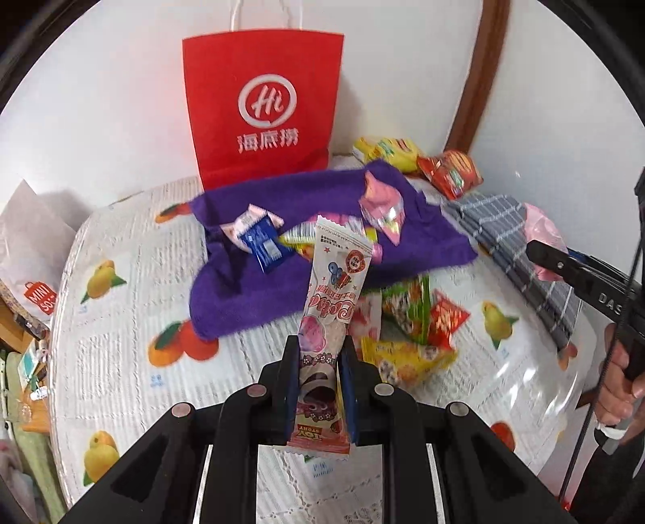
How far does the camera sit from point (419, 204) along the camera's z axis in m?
0.354

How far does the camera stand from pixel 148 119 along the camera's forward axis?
29.0 centimetres

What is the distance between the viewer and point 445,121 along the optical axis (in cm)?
54.6

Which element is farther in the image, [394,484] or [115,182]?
[115,182]

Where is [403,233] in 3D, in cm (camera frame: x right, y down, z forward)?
(12.5, -6.8, 34.7)

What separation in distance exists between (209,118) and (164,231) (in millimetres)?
179

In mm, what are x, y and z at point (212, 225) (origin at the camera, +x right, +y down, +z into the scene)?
(-134, -68, 288)

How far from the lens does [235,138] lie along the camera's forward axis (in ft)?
1.010

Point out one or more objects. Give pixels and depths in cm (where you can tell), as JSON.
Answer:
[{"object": "purple towel", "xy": [242, 290]}, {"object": "long white-and-pink candy packet", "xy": [334, 299], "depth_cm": 12.2}]

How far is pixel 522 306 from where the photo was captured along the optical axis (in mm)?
288

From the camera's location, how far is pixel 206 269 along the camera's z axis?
231mm

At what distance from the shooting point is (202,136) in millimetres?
285

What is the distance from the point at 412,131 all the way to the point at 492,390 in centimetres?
62.4

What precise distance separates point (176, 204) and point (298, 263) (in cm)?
25.6

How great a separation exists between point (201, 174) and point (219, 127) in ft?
0.273

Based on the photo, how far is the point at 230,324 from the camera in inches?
8.89

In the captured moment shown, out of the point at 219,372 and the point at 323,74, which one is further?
the point at 323,74
